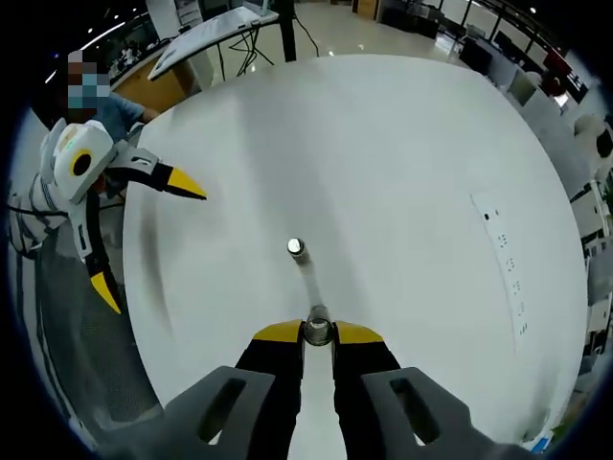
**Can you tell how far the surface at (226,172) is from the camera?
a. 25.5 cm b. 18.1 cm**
a. 25.5 cm

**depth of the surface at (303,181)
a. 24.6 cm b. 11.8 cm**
a. 24.6 cm

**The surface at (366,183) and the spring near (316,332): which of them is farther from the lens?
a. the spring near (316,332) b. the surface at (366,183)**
b. the surface at (366,183)

